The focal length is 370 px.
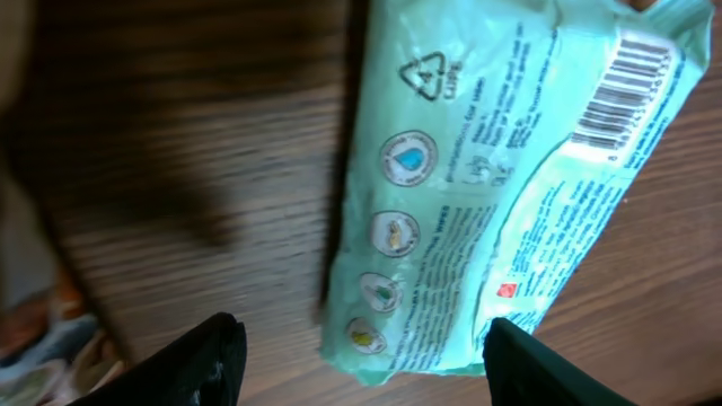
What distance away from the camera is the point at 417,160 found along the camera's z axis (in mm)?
84

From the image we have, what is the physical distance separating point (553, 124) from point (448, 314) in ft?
0.200

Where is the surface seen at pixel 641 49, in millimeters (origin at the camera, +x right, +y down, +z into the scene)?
(60, -33, 78)

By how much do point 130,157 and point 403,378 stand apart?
145 millimetres

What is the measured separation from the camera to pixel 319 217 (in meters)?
0.109

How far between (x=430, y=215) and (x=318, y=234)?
0.037 meters

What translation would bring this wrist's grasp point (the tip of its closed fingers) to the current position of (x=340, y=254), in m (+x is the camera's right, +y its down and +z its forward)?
(-0.005, -0.019, 0.011)

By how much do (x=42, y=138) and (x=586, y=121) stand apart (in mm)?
122

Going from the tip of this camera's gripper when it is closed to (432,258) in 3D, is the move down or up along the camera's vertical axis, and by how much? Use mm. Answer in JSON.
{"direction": "up", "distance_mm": 19}

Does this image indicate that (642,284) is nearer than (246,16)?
No

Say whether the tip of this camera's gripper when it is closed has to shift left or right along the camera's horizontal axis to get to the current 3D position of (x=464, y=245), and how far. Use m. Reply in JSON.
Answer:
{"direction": "right", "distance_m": 0.028}

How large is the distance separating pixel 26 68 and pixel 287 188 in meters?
0.058

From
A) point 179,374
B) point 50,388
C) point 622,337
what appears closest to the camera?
point 179,374

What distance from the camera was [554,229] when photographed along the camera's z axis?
0.103 m

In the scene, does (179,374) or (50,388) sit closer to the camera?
(179,374)

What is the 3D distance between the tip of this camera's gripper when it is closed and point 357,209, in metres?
0.032

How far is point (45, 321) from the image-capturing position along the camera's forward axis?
0.276ft

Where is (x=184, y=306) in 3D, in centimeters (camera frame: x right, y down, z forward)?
(-5.6, 3.2, 11.5)

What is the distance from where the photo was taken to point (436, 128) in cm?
8.0

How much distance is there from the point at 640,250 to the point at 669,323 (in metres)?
0.086

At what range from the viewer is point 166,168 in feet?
0.294

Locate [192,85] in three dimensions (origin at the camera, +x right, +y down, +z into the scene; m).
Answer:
(-0.038, -0.026, 0.081)

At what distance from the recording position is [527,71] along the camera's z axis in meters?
0.076

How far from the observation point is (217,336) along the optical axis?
3.30 inches

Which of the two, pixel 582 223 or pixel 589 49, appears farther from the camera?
pixel 582 223

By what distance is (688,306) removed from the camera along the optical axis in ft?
0.657

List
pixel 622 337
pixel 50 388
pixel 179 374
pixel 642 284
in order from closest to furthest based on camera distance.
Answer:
pixel 179 374, pixel 50 388, pixel 642 284, pixel 622 337
